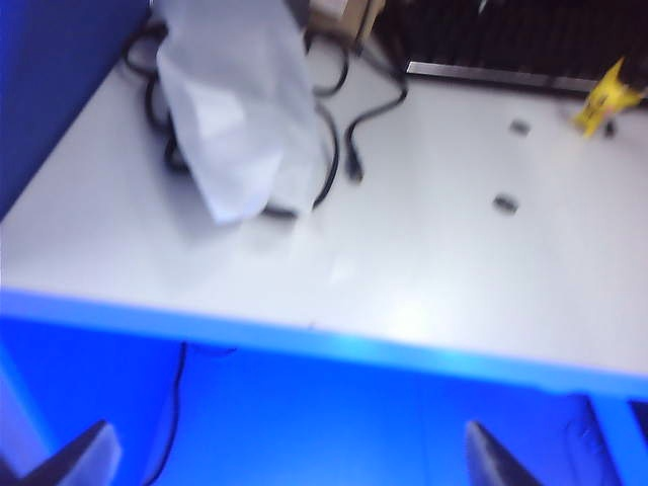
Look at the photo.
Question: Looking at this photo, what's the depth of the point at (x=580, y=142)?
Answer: ~0.445 m

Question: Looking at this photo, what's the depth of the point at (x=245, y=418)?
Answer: ~0.892 m

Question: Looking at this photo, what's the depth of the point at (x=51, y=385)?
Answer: ~0.339 m

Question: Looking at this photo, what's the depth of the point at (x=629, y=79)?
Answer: ~0.500 m

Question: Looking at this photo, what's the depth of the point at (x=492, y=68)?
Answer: ~0.464 m

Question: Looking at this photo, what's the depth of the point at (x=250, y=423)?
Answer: ~0.888 m

